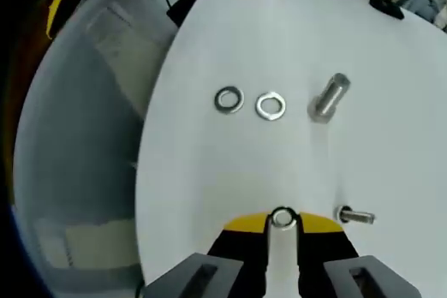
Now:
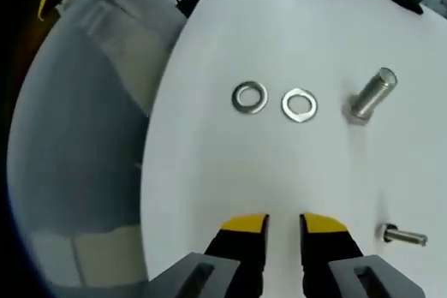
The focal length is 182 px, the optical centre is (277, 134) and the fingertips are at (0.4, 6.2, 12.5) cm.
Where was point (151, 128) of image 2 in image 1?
[146, 131]
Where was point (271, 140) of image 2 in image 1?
[246, 135]
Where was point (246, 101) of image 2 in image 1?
[226, 103]
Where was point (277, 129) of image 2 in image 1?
[252, 127]
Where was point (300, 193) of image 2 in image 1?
[274, 186]
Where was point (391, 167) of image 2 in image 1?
[351, 159]
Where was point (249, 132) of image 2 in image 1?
[229, 130]
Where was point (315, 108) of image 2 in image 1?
[284, 108]
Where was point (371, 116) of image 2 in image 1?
[333, 114]
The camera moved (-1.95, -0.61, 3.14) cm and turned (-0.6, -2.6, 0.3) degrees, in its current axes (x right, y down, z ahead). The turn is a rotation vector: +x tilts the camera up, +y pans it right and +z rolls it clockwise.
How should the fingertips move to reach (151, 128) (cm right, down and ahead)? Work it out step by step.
Same point in image 1: (146, 131)
Lens distortion: too large to triangulate
Estimated depth ≈ 16.0 cm
Right of the camera ≈ -13.3 cm
Down from the camera ≈ -0.6 cm
From the fingertips = (right, down, depth) − fingertips = (-13.3, -0.6, 16.0) − (0.4, 6.2, 12.5) = (-13.7, -6.8, 3.5) cm
Between the fingers? no
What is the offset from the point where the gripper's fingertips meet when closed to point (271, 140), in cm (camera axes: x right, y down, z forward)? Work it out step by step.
Same point in image 1: (246, 135)
Lens distortion: small
Corrected for the turn = (246, 135) rotated by (0.6, 2.6, -0.3) degrees = (254, 133)
Disparity in x = 254 − 271 = -17 px
Pixels from centre = 254 − 277 = -23 px
Depth = (focal length × move right − pixels from centre × move ahead) / disparity = (182 × (-1.95) − (-23) × 3.14) / (-17) = (-354.9 − (-72.22)) / (-17) = -282.68 / (-17) = 16.6 cm
Right of the camera = (x − centre x) × depth / focal length = (271 − 277) × 16.6 / 182 = -0.5 cm
Down from the camera = (y − centre y) × depth / focal length = (140 − 134) × 16.6 / 182 = 0.5 cm
From the fingertips = (right, down, depth) − fingertips = (-0.5, 0.5, 16.6) − (0.4, 6.2, 12.5) = (-0.9, -5.7, 4.1) cm
Between the fingers? no
